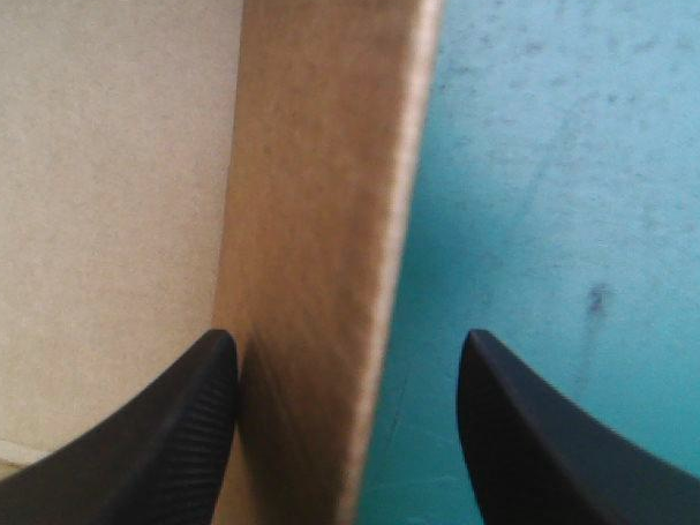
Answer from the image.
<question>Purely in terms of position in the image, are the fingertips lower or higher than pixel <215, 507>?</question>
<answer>higher</answer>
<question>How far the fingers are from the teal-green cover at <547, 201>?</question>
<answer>3.3 inches</answer>
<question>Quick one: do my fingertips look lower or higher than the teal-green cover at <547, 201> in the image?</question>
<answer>lower</answer>
